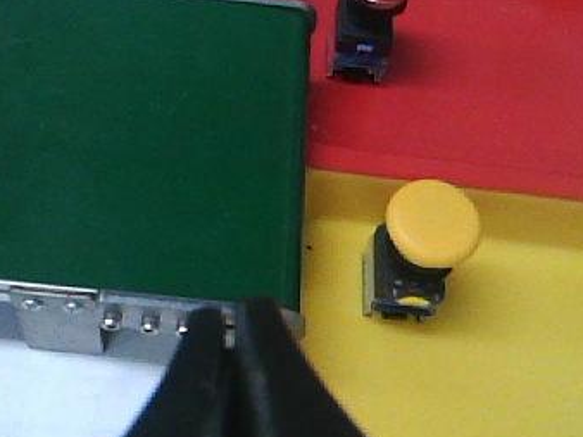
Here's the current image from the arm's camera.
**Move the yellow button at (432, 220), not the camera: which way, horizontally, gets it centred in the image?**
Left

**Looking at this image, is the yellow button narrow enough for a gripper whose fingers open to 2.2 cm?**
Nope

